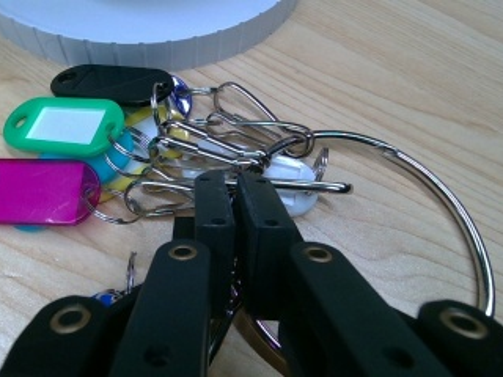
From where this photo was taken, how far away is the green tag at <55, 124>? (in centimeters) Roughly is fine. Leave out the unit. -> 11
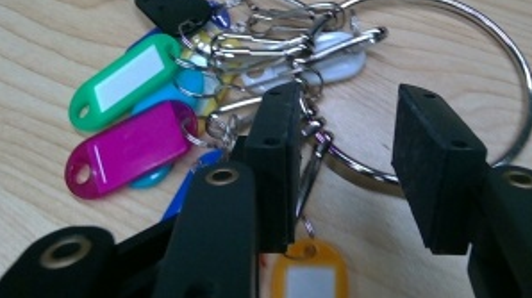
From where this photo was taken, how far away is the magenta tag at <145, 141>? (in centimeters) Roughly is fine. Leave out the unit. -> 13
